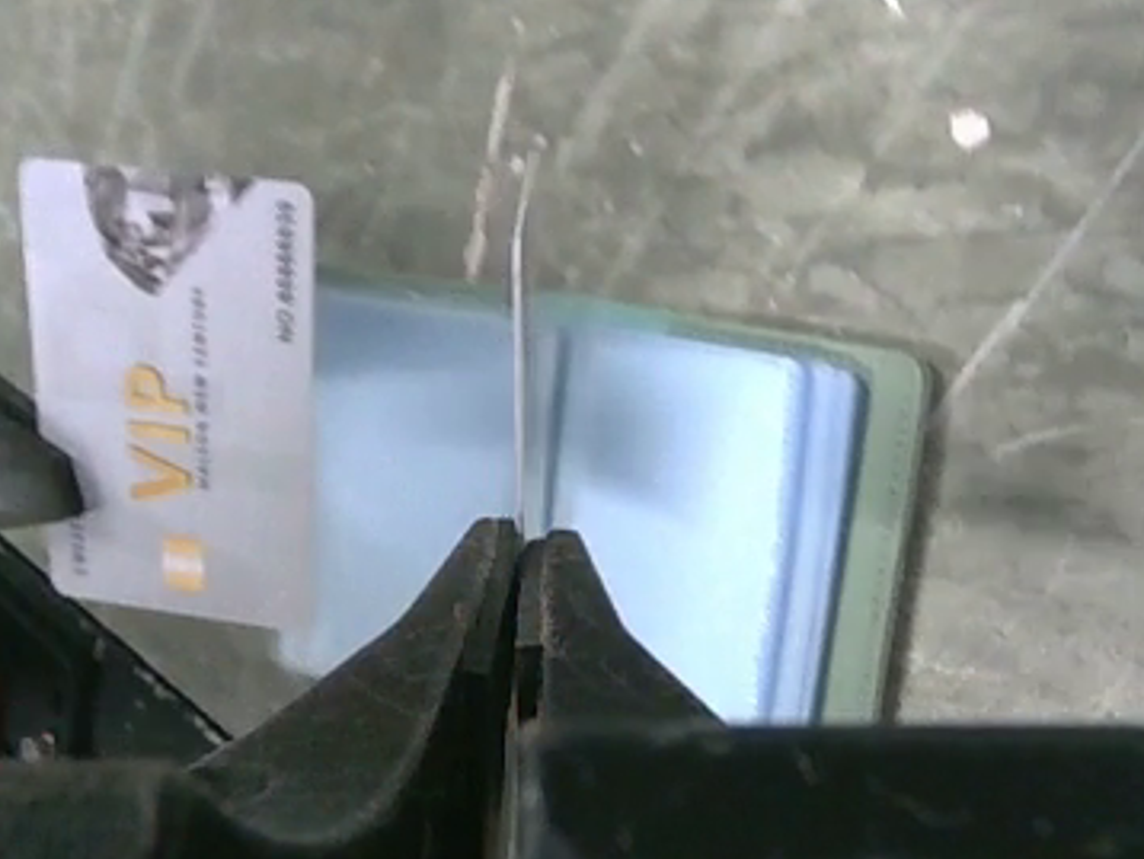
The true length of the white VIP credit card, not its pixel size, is 8.3 cm.
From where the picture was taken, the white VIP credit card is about 21.8 cm away.
